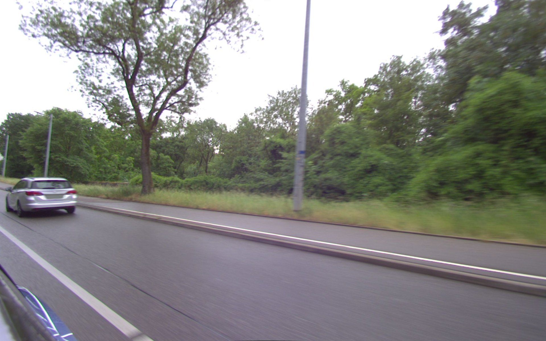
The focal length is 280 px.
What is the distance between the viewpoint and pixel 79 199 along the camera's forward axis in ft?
34.1

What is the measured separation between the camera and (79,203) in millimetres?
10393

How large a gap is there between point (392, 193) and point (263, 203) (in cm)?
588

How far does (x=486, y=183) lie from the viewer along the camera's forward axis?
886cm

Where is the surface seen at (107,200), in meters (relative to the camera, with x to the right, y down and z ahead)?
(-10.81, 1.99, 19.05)

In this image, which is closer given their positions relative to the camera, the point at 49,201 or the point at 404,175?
the point at 49,201

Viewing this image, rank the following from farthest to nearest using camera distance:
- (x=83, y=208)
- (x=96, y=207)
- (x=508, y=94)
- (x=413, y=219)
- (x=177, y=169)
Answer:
(x=177, y=169) → (x=96, y=207) → (x=83, y=208) → (x=508, y=94) → (x=413, y=219)

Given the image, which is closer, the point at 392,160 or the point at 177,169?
the point at 392,160

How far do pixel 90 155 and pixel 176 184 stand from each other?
1149 inches

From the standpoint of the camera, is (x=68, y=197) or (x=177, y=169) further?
(x=177, y=169)

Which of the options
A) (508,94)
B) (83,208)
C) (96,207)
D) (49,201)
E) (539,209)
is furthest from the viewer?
(96,207)

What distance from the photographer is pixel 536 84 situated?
854cm

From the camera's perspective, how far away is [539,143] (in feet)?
27.6

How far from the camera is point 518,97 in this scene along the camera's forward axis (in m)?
8.65

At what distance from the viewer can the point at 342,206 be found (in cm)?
1109

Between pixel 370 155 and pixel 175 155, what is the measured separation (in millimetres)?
53043

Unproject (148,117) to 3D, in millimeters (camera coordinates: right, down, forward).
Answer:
(-8062, -3396, 19091)

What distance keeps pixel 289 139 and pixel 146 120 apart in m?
11.3

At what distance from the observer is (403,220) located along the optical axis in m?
8.11

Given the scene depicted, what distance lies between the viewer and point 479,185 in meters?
8.83

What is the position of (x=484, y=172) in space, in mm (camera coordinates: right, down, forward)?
(6805, 102, 8964)

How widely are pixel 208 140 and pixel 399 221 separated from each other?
51051 millimetres

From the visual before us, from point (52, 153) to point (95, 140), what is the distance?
514 centimetres
